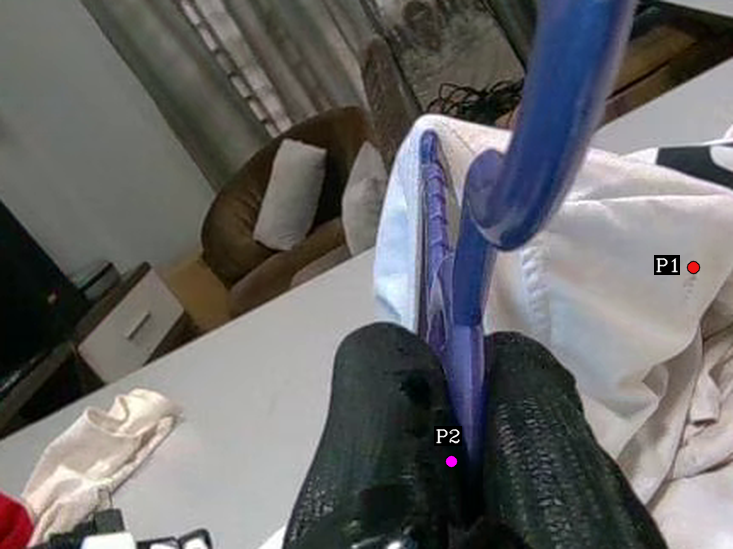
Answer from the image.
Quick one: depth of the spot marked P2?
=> I'd estimate 6.8cm.
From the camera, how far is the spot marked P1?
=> The depth is 23.5cm.
